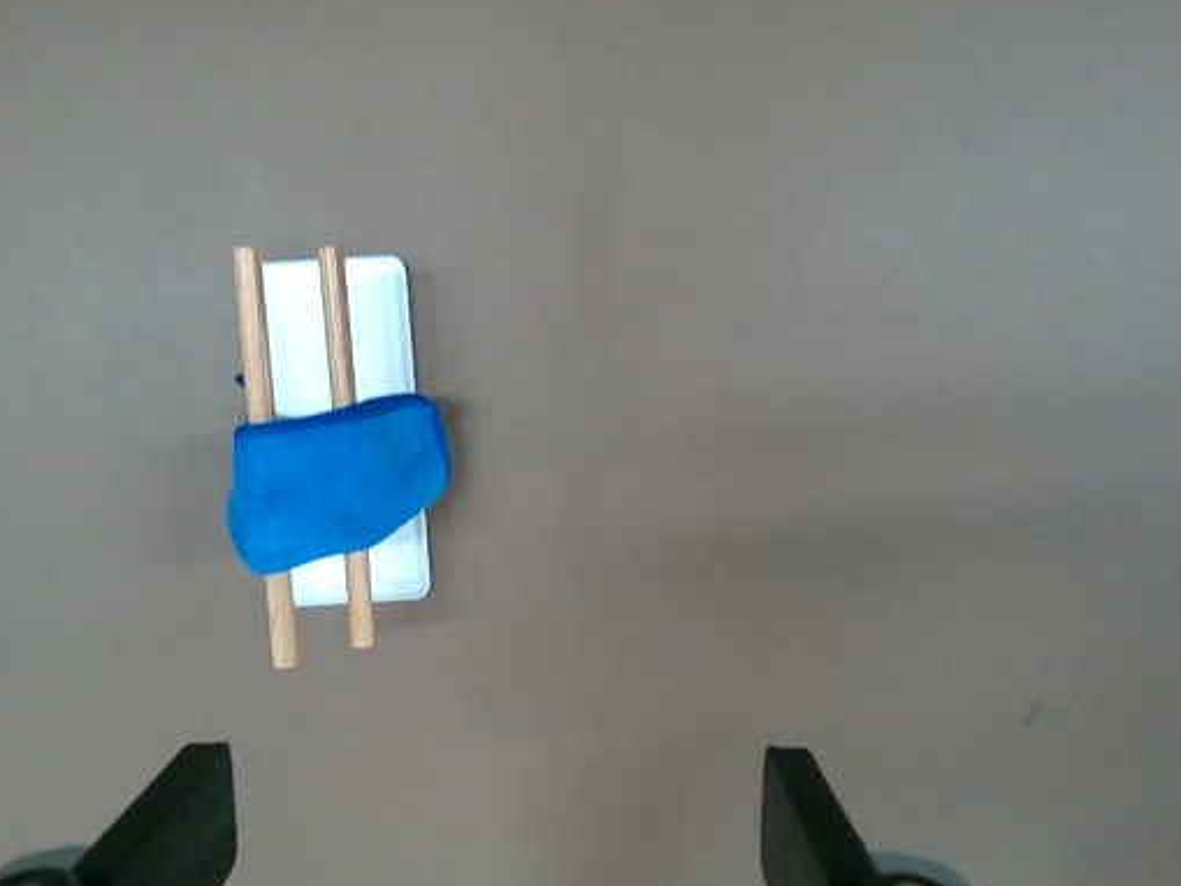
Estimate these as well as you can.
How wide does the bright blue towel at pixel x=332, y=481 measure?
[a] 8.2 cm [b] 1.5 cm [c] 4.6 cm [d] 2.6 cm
[a] 8.2 cm
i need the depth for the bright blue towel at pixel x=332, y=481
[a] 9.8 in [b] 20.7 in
[b] 20.7 in
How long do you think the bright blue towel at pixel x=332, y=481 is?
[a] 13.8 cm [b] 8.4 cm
[a] 13.8 cm
